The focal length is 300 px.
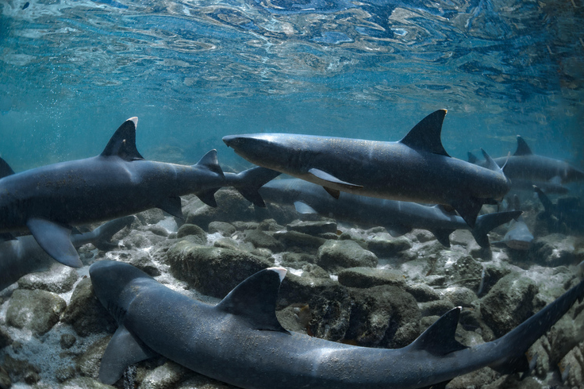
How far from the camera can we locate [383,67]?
723 inches

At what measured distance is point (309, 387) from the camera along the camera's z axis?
9.08 feet

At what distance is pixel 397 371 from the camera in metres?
2.77

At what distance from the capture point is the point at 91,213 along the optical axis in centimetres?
430

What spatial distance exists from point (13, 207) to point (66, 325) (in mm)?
1678

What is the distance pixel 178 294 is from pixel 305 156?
242 cm

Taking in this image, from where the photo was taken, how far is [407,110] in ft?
104

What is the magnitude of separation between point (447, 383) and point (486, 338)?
4.67ft

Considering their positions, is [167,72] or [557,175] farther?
[167,72]

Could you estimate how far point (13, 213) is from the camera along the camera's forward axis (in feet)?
12.9

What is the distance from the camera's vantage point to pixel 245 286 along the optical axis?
3.08 meters

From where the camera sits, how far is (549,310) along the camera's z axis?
284 cm

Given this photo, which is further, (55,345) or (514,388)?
(55,345)

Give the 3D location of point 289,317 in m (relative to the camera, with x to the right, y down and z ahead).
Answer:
(-0.04, 1.58, 3.91)

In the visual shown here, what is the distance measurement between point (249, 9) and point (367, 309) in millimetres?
12640

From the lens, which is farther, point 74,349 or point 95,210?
point 95,210

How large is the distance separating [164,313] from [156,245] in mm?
3426

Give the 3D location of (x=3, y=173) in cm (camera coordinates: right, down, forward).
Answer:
(-451, -33, 471)

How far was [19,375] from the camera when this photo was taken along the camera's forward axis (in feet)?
8.31

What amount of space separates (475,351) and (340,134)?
66874 mm

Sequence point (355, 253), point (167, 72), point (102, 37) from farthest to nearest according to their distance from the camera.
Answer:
1. point (167, 72)
2. point (102, 37)
3. point (355, 253)

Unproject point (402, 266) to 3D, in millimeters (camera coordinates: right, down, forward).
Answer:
(2353, 1528, 6481)

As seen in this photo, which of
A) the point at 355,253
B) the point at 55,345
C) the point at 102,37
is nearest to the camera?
the point at 55,345
